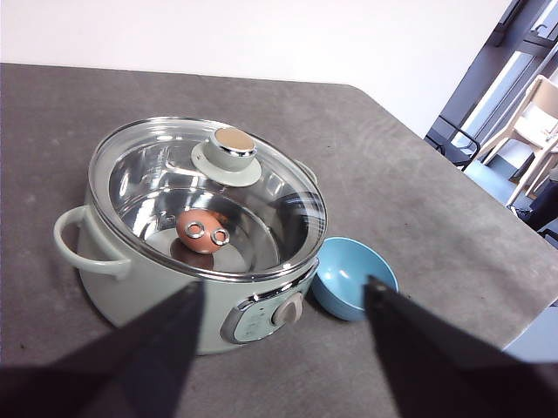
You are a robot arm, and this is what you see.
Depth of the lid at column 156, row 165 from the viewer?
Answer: 44.7 centimetres.
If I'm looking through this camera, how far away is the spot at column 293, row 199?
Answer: Approximately 47.9 centimetres.
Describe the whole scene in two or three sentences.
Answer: A pale pot with a see-through lid sits on a dark table, with a rounded reddish-brown object visible inside it. A small blue bowl stands beside the pot, and a light-coloured chair is in the background. Blurry dark shapes, likely the gripper's fingers, show at the bottom of the view.
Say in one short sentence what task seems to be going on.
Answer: The gripper seems to be working with the covered pot, perhaps to open it or having just closed it.
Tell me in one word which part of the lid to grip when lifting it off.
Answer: Knob
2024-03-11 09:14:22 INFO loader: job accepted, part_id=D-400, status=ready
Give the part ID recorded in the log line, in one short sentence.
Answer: The part ID is D-400.
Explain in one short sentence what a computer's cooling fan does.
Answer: It moves air through the computer to carry heat away from its parts.
